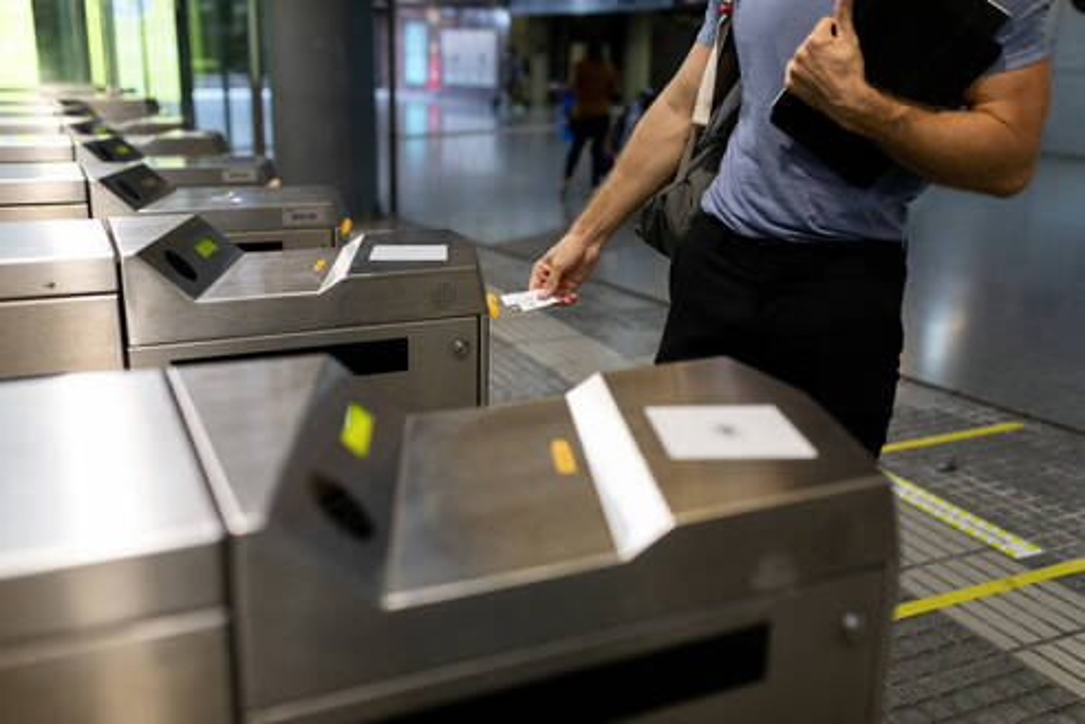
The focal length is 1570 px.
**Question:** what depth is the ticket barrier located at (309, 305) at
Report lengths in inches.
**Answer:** 115.9 in

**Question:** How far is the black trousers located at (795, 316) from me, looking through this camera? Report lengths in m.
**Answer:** 2.341 m

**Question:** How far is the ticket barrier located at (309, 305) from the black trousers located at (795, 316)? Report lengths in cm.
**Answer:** 101.4 cm

